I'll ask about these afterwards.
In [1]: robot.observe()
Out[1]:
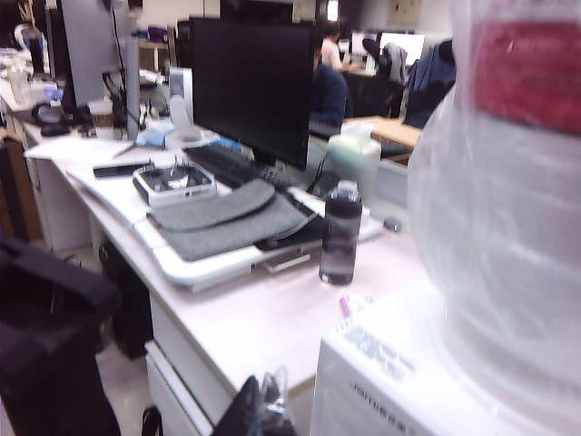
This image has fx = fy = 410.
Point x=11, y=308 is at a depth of 26.4 centimetres.
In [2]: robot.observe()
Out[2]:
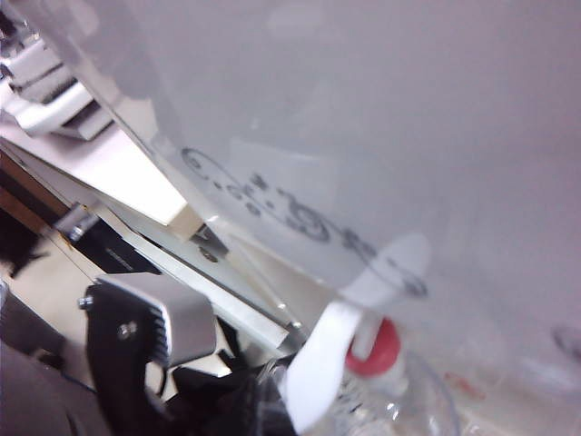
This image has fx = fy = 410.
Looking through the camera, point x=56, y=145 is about 57.3 centimetres away.
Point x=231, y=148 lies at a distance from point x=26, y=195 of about 249.9 centimetres.
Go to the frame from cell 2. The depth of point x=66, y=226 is 146.7 centimetres.
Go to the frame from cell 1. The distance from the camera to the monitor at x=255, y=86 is 106.2 centimetres.
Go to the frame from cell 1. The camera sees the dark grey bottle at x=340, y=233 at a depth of 77.4 centimetres.
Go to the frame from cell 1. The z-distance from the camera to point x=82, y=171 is 119.5 centimetres.
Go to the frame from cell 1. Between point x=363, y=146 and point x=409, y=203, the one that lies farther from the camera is point x=363, y=146.
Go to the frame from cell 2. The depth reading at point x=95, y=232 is 138.4 centimetres.
